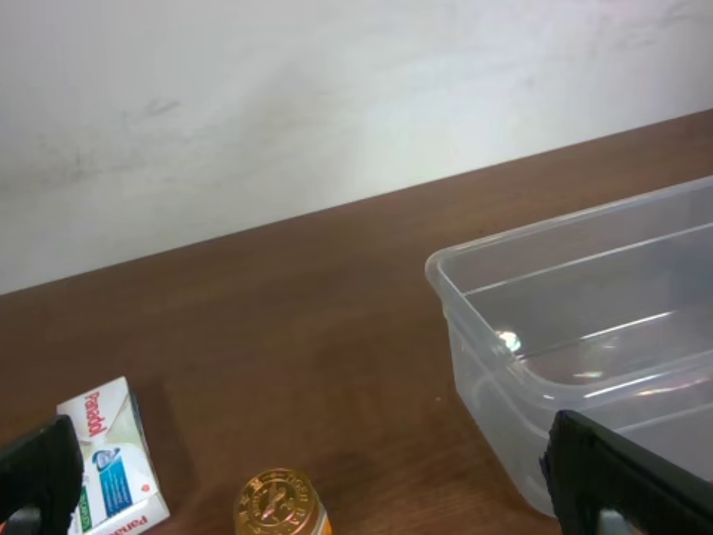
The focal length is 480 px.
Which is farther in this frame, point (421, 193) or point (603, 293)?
point (421, 193)

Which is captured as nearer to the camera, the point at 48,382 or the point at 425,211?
the point at 48,382

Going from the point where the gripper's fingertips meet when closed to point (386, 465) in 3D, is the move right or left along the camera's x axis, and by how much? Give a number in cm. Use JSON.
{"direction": "right", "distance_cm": 2.6}

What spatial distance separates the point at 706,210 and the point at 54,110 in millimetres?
607

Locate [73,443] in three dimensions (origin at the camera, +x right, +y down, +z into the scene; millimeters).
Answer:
(-55, 34, 89)

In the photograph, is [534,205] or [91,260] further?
[91,260]

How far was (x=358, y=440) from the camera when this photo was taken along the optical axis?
30.6 centimetres

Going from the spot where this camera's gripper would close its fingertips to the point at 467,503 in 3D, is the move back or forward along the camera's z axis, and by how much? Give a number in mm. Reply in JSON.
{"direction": "forward", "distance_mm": 166}

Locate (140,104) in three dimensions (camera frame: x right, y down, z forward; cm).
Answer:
(-24.5, -18.4, 52.6)

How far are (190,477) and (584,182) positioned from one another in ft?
1.70

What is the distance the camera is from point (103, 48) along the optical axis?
0.49 m

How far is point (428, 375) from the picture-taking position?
0.35 meters

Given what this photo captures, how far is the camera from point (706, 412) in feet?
0.80

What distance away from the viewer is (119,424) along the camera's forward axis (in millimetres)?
305

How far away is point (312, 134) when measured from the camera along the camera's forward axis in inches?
23.30

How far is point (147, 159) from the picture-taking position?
0.55m

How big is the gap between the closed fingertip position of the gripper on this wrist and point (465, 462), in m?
0.21

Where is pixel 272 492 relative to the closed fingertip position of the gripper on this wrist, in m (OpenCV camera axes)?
(-0.031, 0.072, 0.128)

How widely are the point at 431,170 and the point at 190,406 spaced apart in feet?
1.45

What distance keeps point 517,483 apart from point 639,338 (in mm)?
156

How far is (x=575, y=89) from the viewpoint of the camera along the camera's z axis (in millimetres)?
652

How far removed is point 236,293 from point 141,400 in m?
0.15

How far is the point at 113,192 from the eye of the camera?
560 mm

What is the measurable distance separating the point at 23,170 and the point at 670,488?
640mm

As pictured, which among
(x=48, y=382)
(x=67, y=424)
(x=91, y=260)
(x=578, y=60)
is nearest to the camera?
(x=67, y=424)

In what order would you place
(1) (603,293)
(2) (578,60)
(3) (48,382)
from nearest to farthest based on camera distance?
(1) (603,293)
(3) (48,382)
(2) (578,60)

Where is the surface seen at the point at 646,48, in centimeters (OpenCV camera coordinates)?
(37.4, -28.4, 65.1)
